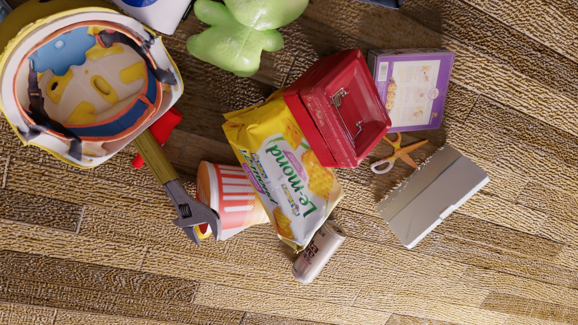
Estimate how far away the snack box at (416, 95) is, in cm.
73.9
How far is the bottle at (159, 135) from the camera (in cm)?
68.0
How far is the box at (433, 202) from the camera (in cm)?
79.7
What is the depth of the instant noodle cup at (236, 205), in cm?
72.4
